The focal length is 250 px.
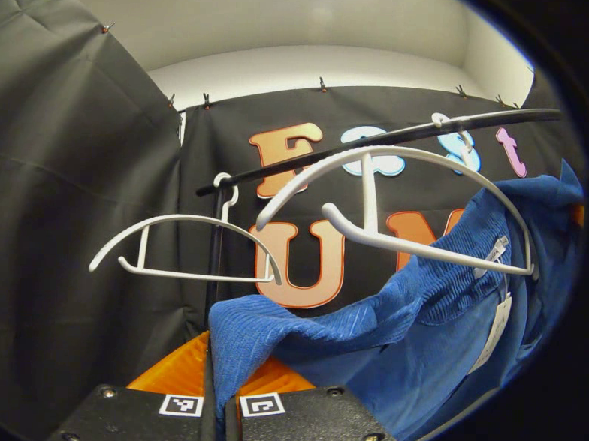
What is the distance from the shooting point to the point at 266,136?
795 mm

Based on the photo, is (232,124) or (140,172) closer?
(140,172)

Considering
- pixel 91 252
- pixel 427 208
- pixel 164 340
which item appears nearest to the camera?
pixel 91 252

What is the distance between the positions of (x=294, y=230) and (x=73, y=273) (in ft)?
1.953

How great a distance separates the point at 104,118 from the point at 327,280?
2.571 feet

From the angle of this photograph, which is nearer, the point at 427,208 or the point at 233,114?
the point at 427,208

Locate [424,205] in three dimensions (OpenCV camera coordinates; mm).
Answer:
(420, -47, 684)

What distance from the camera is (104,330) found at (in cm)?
36.4

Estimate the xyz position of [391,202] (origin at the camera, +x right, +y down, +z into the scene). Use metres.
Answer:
(0.307, -0.060, 0.702)

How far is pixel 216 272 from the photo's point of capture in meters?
0.317

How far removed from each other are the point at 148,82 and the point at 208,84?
0.925 metres

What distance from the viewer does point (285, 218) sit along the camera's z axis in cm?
73.3

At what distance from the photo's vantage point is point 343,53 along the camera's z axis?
1.468 m

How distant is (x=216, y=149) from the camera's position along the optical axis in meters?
0.804

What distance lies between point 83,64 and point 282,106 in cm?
70.3

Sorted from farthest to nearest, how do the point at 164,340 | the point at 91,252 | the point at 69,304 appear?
the point at 164,340
the point at 91,252
the point at 69,304

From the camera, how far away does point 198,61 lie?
139.3 centimetres

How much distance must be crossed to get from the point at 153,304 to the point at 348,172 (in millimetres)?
754

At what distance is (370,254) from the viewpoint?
677 mm

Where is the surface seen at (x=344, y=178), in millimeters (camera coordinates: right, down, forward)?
(164, -146, 747)

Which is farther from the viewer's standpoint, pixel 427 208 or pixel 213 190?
pixel 427 208

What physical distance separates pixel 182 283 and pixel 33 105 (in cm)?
72.1

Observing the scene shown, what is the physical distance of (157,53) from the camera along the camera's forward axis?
3.908 feet
